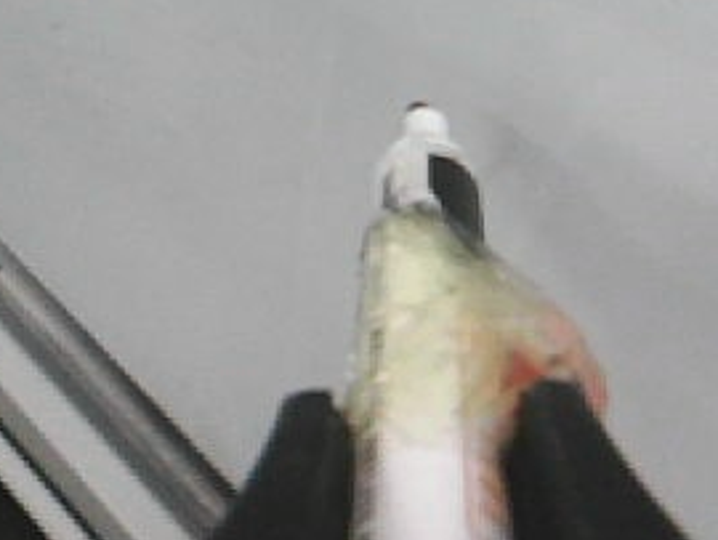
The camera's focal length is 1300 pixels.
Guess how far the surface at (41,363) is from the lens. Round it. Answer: 43 cm.
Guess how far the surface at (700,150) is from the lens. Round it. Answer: 20 cm.
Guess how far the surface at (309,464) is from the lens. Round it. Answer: 10 cm.
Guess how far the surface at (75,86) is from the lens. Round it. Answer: 33 cm.
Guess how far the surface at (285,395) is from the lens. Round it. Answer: 32 cm.
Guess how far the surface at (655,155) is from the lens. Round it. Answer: 21 cm.
